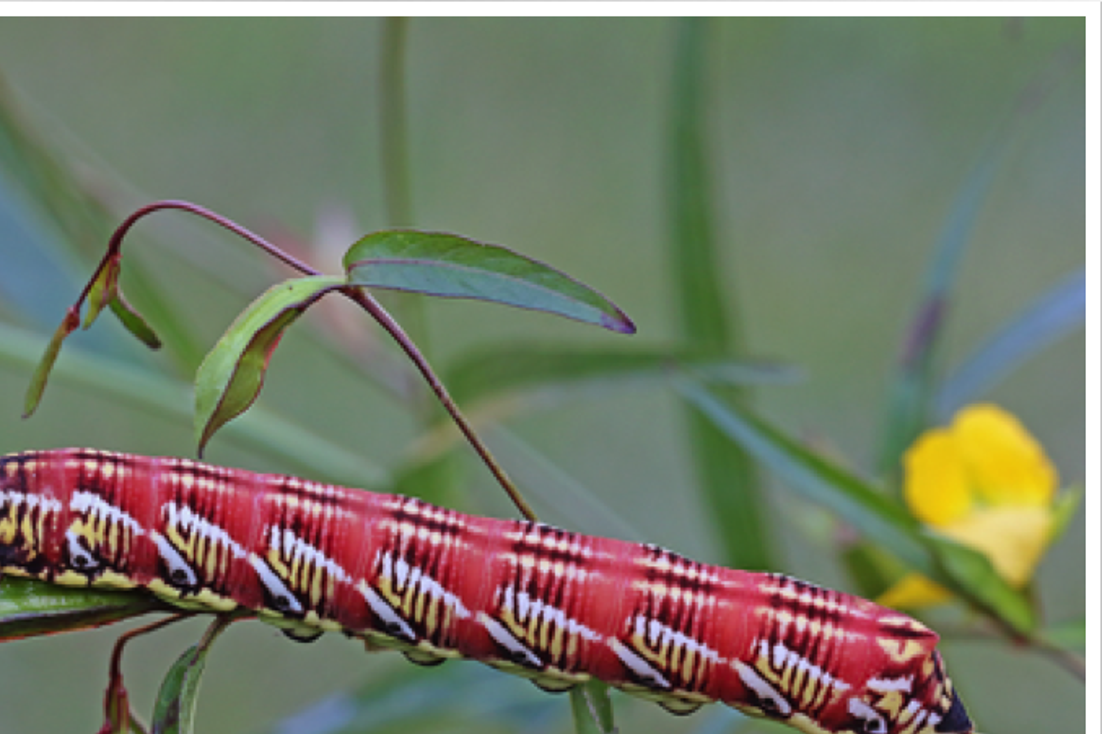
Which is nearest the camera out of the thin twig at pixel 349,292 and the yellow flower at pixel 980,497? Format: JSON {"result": "thin twig"}
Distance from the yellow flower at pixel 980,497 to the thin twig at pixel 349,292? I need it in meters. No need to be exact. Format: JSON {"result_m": 0.07}
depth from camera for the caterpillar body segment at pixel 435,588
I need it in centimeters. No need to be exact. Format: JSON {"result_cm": 13}
